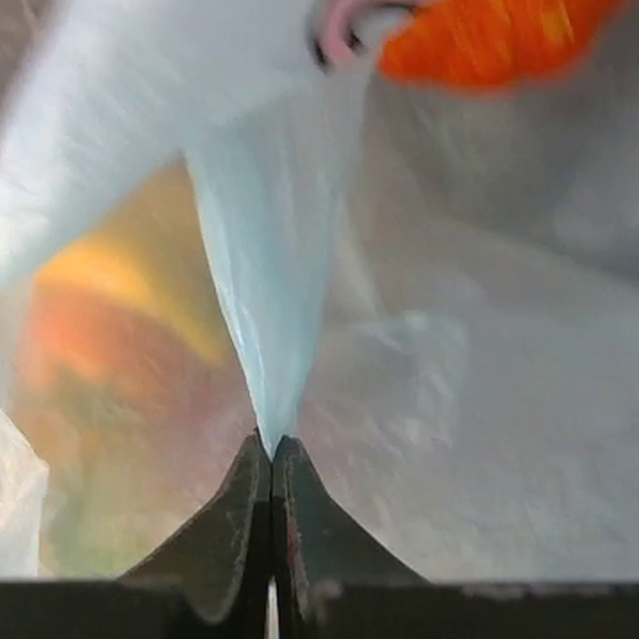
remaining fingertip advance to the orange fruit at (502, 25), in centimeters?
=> 10.2
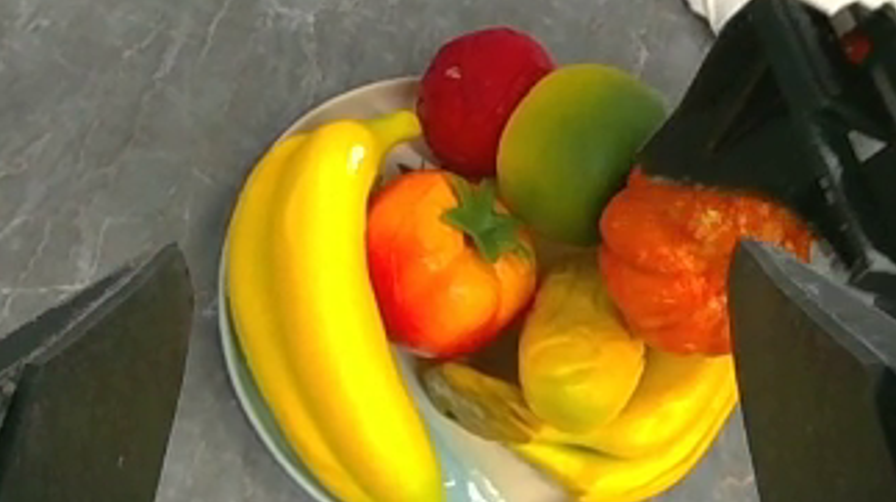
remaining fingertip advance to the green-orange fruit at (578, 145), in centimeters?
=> 18.2
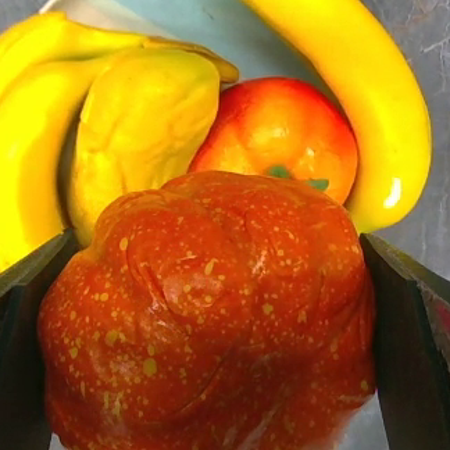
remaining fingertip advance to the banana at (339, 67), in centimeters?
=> 10.2
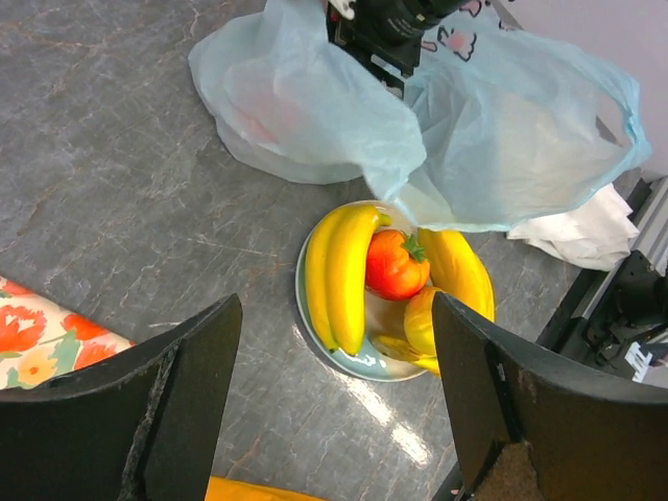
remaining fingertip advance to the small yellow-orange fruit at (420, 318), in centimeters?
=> 11.1
